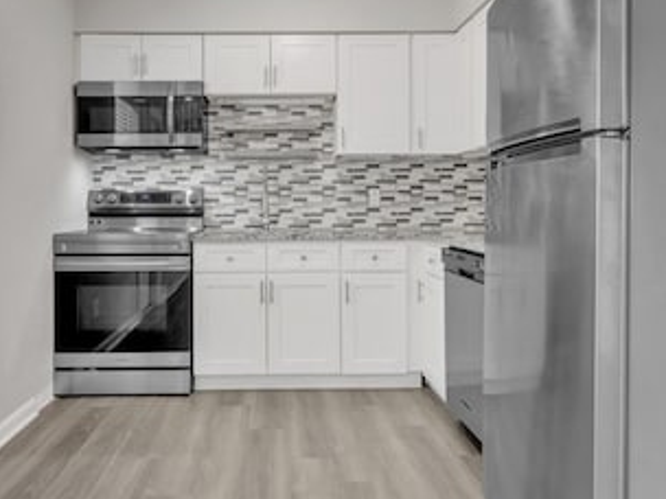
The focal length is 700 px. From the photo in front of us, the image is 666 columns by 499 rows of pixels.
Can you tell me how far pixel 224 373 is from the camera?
401 cm

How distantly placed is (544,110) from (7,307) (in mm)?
2472

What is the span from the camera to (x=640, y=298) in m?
1.63

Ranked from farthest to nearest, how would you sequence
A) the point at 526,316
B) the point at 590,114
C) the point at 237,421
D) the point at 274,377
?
the point at 274,377
the point at 237,421
the point at 526,316
the point at 590,114

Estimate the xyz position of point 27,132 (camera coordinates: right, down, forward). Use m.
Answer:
(-1.52, -0.58, 3.34)

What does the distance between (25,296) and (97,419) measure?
704mm

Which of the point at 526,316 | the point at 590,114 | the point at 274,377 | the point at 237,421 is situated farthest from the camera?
the point at 274,377

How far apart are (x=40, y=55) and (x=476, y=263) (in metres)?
2.43

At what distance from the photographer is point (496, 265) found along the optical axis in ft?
7.26

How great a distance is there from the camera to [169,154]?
431cm

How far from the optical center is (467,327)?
3216 mm

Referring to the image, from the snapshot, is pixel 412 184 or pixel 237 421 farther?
pixel 412 184

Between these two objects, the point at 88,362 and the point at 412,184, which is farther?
the point at 412,184

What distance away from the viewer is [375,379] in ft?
13.6

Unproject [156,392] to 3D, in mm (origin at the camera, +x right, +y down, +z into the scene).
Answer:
(-997, 799, 3904)

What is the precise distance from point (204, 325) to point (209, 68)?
1.53 m

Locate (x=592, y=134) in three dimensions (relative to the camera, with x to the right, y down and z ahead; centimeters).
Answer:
(58, -26, 163)

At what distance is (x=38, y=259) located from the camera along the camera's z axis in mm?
3544

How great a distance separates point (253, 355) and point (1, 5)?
2.24 m

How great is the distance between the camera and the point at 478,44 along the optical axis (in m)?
3.86

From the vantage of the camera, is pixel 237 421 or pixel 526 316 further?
pixel 237 421

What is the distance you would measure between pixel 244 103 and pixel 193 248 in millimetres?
1081

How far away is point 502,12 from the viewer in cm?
214
